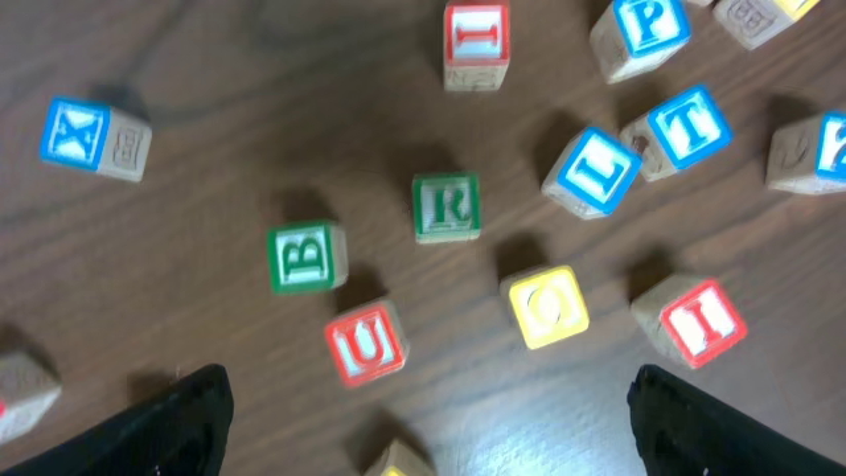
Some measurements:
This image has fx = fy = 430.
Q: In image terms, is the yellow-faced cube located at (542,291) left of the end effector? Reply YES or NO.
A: NO
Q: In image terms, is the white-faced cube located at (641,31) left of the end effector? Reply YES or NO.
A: NO
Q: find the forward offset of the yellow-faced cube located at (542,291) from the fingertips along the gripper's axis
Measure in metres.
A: 0.092 m.
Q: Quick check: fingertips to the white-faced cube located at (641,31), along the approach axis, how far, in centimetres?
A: Roughly 14.7 cm.
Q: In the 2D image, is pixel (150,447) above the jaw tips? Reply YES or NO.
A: NO.
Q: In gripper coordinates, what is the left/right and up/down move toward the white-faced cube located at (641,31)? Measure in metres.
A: Right by 0.099 m; up by 0.072 m.
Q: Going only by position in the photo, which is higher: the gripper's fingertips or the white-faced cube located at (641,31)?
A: The white-faced cube located at (641,31).
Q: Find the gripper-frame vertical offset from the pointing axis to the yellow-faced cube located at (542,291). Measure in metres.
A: Down by 0.034 m.
